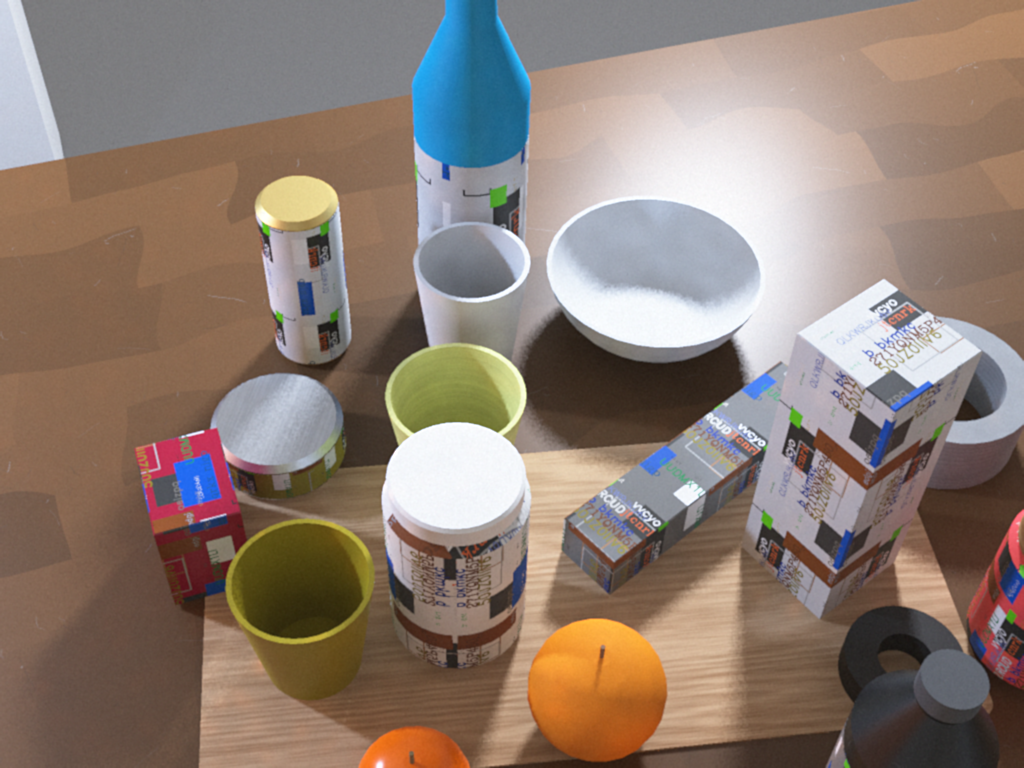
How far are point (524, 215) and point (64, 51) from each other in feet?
5.906

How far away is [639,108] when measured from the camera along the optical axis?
3.773 feet

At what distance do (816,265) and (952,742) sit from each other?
49.3 centimetres

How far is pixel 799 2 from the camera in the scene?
2608mm

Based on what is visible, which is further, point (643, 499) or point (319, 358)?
point (319, 358)

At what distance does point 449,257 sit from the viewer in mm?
902

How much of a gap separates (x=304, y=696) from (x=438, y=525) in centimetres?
15.6

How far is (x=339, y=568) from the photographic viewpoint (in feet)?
2.524

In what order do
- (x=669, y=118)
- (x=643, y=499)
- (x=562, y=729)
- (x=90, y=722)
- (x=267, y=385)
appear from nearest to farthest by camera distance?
(x=562, y=729), (x=90, y=722), (x=643, y=499), (x=267, y=385), (x=669, y=118)

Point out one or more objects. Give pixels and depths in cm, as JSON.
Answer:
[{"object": "cup", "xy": [304, 601], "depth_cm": 79.3}, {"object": "can", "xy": [280, 435], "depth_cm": 85.5}]

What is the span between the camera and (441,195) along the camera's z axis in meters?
0.883

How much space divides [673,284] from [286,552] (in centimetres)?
38.4

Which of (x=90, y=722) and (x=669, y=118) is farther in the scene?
(x=669, y=118)

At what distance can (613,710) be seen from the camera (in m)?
0.703

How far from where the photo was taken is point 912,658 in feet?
2.618

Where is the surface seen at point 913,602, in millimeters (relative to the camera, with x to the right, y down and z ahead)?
(247, 134, 824)

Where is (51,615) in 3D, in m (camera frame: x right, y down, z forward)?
(-0.277, 0.139, 0.807)

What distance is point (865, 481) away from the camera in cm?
71.3
